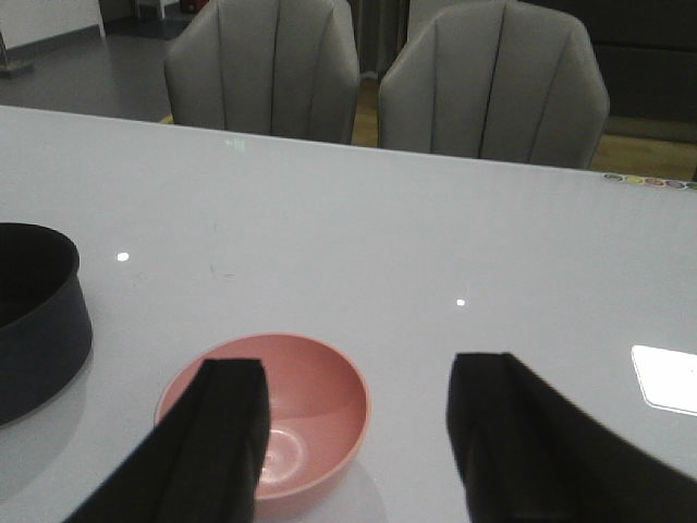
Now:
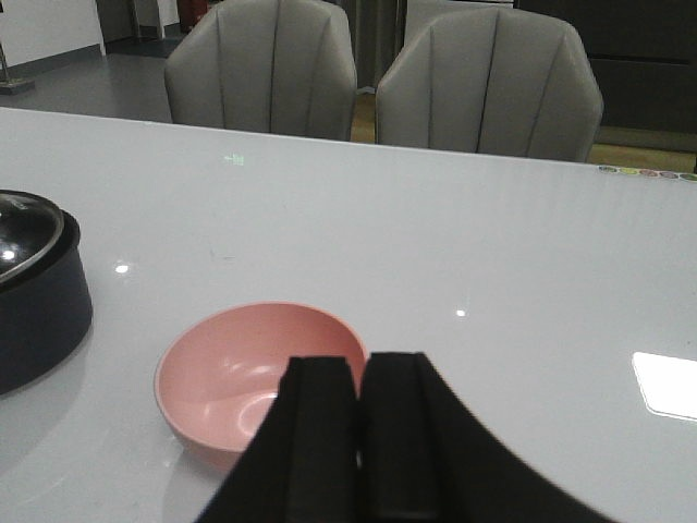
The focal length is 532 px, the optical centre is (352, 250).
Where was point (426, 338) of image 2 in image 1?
[428, 365]
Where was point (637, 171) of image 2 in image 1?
[643, 180]
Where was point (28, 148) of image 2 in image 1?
[27, 150]
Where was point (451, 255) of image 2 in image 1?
[454, 273]
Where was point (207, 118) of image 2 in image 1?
[207, 112]
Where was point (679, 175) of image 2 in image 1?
[684, 185]
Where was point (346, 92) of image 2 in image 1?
[349, 86]
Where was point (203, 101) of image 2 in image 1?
[203, 95]
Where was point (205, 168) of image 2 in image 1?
[205, 173]
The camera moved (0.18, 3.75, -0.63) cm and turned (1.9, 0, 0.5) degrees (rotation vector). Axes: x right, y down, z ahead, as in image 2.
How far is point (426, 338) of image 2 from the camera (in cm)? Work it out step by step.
Match in image 1: (428, 365)
Lens distortion: small
Without the rotation = (428, 365) rotated by (-1.9, 0, -0.5) degrees = (430, 383)
Shift in y = 383 - 338 = 45 px
Pixels from centre = 383 - 250 = 133 px
Depth = (focal length * move down - pixels from centre * move ahead) / shift = (532 * 3.75 - 133 * (-0.63)) / 45 = (1995 - (-83.79)) / 45 = 2078.79 / 45 = 46.2 cm
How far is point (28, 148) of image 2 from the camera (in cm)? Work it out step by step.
Match in image 1: (27, 150)
Lens distortion: small
Without the rotation = (27, 150) rotated by (-1.9, 0, -0.5) degrees = (28, 171)
Shift in y = 171 - 148 = 23 px
Pixels from centre = 171 - 250 = -79 px
Depth = (focal length * move down - pixels from centre * move ahead) / shift = (532 * 3.75 - (-79) * (-0.63)) / 23 = (1995 - 49.77) / 23 = 1945.23 / 23 = 84.6 cm
